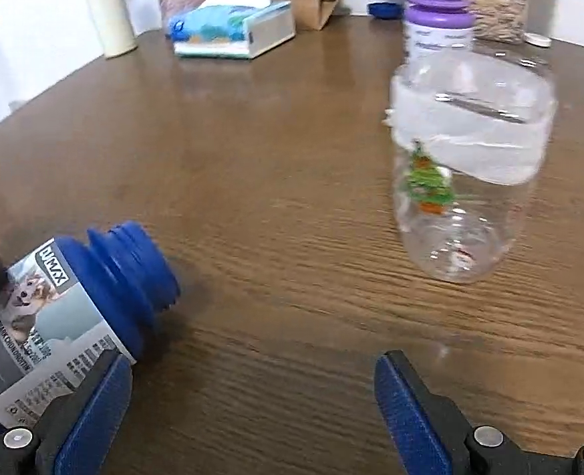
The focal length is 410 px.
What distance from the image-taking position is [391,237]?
21.0cm

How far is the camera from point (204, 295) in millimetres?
195

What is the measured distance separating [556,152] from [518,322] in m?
0.17

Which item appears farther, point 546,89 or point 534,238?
point 534,238

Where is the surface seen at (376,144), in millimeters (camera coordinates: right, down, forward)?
(60, -65, 279)

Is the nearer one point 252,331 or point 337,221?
point 252,331

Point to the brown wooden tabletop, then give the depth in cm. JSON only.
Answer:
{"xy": [325, 205], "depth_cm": 23.6}

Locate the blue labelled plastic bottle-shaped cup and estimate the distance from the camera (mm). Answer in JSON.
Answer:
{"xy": [59, 318], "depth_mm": 119}

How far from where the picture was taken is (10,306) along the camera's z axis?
4.48 inches

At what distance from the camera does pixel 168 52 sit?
0.55 metres

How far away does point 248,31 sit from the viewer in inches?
17.08

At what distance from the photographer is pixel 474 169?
5.30 inches

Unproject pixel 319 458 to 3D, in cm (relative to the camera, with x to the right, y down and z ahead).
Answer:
(1.1, 7.9, 13.1)

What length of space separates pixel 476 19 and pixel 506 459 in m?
0.54

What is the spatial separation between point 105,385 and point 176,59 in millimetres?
520

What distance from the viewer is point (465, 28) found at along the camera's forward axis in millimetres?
289

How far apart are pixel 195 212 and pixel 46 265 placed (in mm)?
125

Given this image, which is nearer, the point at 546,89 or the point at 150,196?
the point at 546,89

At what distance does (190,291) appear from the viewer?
198mm
